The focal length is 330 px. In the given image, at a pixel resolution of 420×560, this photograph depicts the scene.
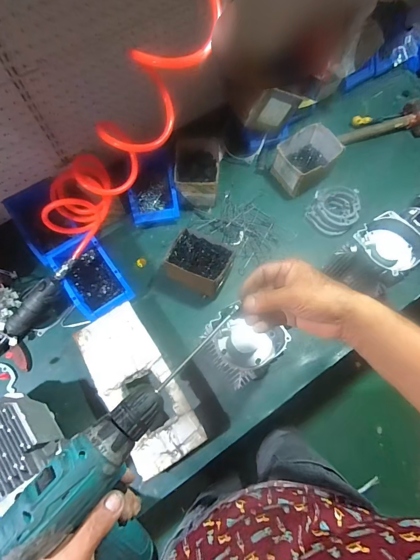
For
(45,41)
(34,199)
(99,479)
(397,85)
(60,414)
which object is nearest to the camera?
(99,479)

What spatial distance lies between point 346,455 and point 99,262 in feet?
4.039

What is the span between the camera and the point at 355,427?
4.444ft

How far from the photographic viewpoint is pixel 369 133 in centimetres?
93.5

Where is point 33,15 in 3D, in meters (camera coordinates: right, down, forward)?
(-0.295, -0.443, 0.546)

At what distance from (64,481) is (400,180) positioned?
959 millimetres

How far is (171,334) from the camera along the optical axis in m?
0.770

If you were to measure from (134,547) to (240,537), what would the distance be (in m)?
0.118

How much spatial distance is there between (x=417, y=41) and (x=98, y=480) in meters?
1.288

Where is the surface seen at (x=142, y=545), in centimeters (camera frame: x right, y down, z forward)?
(-7.5, 29.1, 35.8)

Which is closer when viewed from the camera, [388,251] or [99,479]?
[99,479]

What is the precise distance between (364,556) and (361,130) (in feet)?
3.300

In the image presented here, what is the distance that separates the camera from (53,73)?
2.094 feet

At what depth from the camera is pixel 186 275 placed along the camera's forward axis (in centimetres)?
77.8

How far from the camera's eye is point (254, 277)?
418mm

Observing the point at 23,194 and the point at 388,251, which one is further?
the point at 23,194

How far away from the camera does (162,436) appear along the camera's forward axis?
631 millimetres

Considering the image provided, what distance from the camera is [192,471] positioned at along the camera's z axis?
25.93 inches

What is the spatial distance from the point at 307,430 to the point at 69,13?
145.9cm

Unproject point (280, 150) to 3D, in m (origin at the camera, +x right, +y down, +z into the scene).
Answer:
(0.175, -0.321, 0.811)

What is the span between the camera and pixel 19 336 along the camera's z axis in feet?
2.393

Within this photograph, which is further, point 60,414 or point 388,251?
point 60,414

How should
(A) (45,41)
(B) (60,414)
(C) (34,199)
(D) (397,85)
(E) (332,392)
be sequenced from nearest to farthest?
(A) (45,41), (B) (60,414), (C) (34,199), (D) (397,85), (E) (332,392)
